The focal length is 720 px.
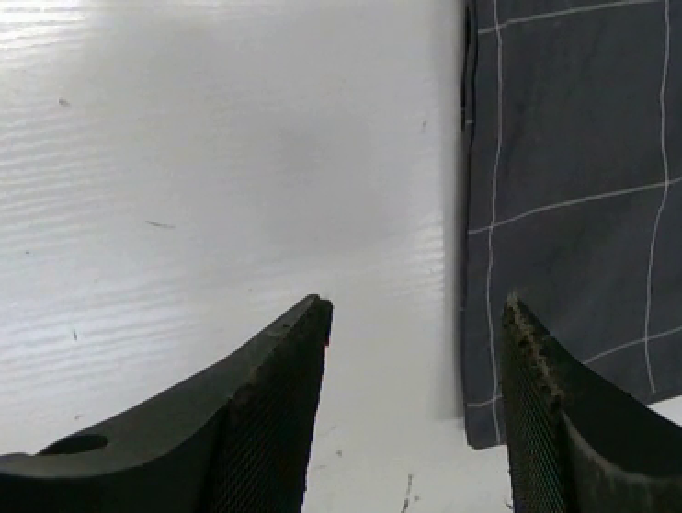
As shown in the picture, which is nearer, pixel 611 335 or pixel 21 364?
pixel 21 364

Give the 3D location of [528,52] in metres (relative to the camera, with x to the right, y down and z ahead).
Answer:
(0.081, -0.088, 0.302)

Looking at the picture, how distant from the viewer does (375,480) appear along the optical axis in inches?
14.48

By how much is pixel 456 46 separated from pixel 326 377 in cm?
15.9

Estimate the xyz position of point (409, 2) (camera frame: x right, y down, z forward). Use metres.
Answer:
(0.028, -0.103, 0.288)

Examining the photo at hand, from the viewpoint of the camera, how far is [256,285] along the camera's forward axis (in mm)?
314

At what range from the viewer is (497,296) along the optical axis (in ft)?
1.12

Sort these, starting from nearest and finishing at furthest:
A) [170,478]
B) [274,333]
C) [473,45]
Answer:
[170,478], [274,333], [473,45]

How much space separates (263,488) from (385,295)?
236 mm

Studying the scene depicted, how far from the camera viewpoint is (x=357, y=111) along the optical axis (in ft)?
0.98

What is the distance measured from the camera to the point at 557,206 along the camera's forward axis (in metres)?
0.33

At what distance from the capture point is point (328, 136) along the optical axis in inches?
11.77

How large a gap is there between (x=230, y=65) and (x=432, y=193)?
102 mm

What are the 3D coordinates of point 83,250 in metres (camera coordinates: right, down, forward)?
(-0.097, -0.002, 0.291)

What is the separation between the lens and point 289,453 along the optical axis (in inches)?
4.55

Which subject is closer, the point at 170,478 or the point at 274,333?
the point at 170,478

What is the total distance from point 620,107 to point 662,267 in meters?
0.09

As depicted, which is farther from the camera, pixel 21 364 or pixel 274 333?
pixel 21 364

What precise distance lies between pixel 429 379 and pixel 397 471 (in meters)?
0.05

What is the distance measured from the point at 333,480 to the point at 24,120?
21.2cm

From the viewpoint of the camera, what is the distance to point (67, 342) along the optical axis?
30.2 centimetres

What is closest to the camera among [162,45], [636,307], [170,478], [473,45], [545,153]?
[170,478]

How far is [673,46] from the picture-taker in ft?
1.05
